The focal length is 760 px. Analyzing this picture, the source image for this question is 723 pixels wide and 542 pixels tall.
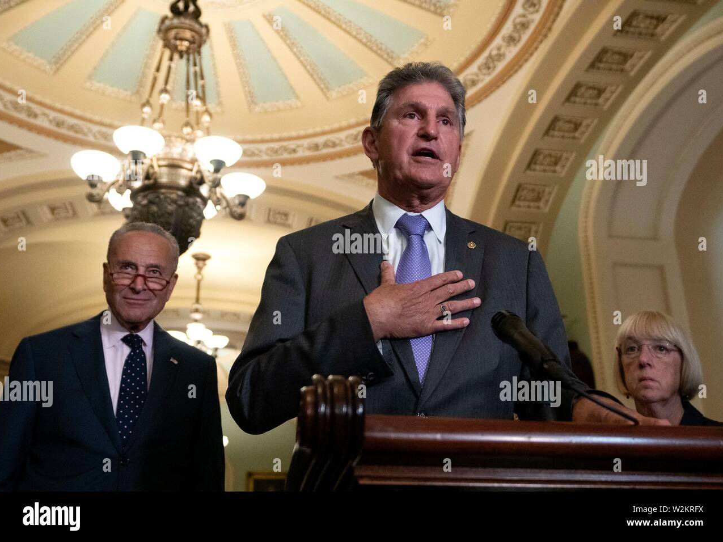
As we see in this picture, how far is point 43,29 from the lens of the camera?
6.82 metres

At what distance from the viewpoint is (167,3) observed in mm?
6726

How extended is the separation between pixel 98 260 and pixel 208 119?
14.5ft

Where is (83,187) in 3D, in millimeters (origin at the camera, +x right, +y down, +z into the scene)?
(-2793, -835, 7693)

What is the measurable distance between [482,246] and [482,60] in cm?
490

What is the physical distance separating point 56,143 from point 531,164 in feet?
14.8

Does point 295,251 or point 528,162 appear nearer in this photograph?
point 295,251

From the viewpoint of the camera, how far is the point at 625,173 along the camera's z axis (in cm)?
576

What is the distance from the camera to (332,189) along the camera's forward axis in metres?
7.75

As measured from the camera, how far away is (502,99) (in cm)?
627

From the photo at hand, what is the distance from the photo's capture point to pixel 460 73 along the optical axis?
6.44 metres

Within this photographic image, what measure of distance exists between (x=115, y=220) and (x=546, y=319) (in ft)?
24.6

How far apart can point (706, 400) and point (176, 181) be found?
3.93 metres

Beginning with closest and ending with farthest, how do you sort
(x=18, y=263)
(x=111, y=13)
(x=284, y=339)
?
(x=284, y=339) → (x=111, y=13) → (x=18, y=263)

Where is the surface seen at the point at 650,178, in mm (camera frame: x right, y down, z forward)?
(2167, -695, 5726)

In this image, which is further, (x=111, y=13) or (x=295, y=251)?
(x=111, y=13)

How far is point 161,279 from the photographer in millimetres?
2341

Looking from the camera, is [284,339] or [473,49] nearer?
[284,339]

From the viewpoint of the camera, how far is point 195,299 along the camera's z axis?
10.9m

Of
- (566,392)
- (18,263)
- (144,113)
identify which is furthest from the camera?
(18,263)

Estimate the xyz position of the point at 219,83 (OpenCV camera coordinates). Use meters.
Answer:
(-1.40, -1.84, 7.53)

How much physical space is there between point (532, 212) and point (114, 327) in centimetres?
481

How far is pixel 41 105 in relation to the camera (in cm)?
725
